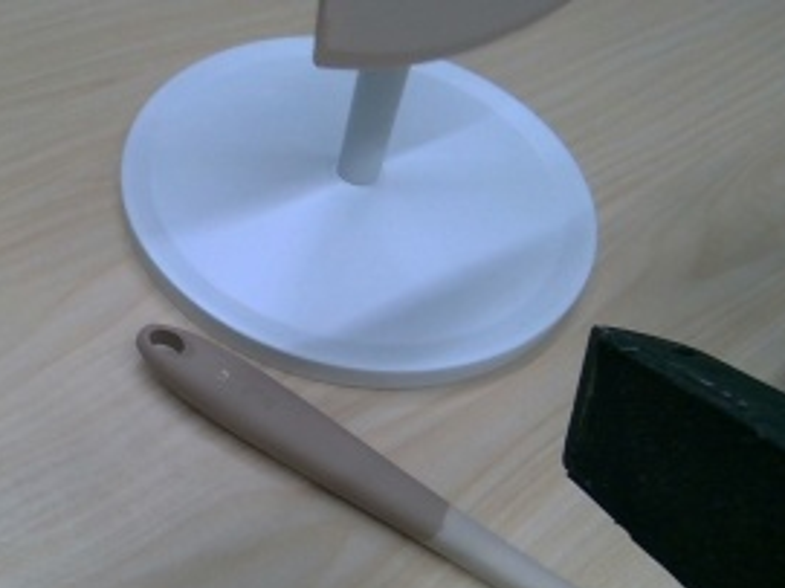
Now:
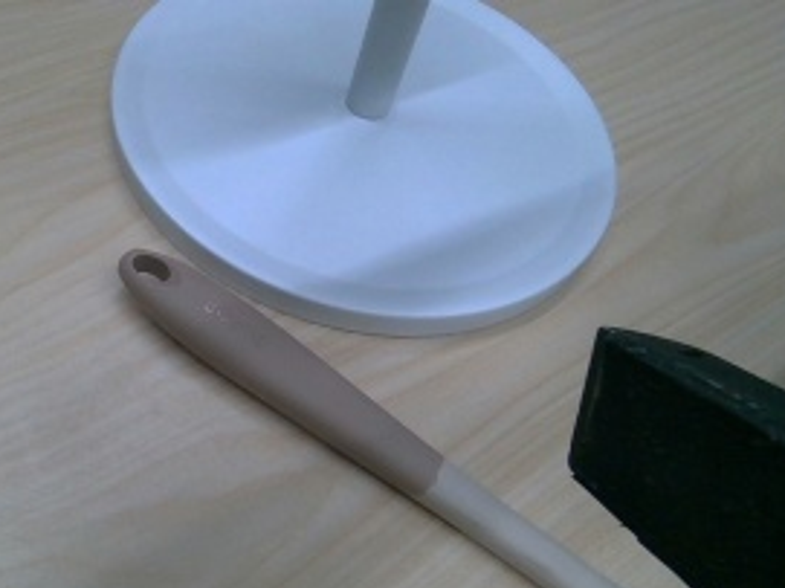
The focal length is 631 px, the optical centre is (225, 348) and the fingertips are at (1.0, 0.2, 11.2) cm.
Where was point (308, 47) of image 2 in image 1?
[300, 120]
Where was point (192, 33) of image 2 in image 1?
[192, 113]
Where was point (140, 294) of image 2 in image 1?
[157, 364]
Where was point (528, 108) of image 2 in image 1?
[508, 161]
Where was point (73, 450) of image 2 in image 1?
[105, 515]
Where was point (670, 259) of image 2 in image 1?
[657, 296]
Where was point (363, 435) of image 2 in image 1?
[372, 486]
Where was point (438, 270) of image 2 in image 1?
[432, 323]
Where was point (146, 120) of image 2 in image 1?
[153, 196]
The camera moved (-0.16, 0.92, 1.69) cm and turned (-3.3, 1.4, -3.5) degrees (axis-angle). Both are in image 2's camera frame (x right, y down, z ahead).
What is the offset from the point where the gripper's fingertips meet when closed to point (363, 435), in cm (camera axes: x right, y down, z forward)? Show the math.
In image 1: (372, 486)
Lens distortion: small
With the camera's turn undone = (372, 486) rotated by (3.3, -1.4, 3.5) degrees = (347, 456)
Shift in y = 456 − 435 = 21 px
Pixels from centre = 456 − 348 = 108 px
Depth = (focal length × move down − pixels from centre × move ahead) ÷ shift = (631 × 0.92 − 108 × 1.69) ÷ 21 = (580.52 − 182.52) ÷ 21 = 398 ÷ 21 = 19.0 cm
Right of the camera = (x − centre x) × depth ÷ focal length = (363 − 225) × 19.0 ÷ 631 = 4.2 cm
Down from the camera = (y − centre y) × depth ÷ focal length = (435 − 348) × 19.0 ÷ 631 = 2.6 cm
From the fingertips = (right, down, depth) − fingertips = (4.2, 2.6, 19.0) − (1.0, 0.2, 11.2) = (3.2, 2.4, 7.8) cm
Is that point where the fingertips would close? no
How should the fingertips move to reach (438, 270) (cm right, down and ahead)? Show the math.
In image 1: (432, 323)
Lens distortion: small
With the camera's turn undone = (432, 323) rotated by (3.3, -1.4, 3.5) degrees = (418, 299)
Shift in y = 299 − 270 = 29 px
Pixels from centre = 299 − 348 = -49 px
Depth = (focal length × move down − pixels from centre × move ahead) ÷ shift = (631 × 0.92 − (-49) × 1.69) ÷ 29 = (580.52 − (-82.81)) ÷ 29 = 663.33 ÷ 29 = 22.9 cm
Right of the camera = (x − centre x) × depth ÷ focal length = (438 − 225) × 22.9 ÷ 631 = 7.7 cm
Down from the camera = (y − centre y) × depth ÷ focal length = (270 − 348) × 22.9 ÷ 631 = -2.8 cm
From the fingertips = (right, down, depth) − fingertips = (7.7, -2.8, 22.9) − (1.0, 0.2, 11.2) = (6.7, -3.0, 11.7) cm
Is that point where the fingertips would close? no
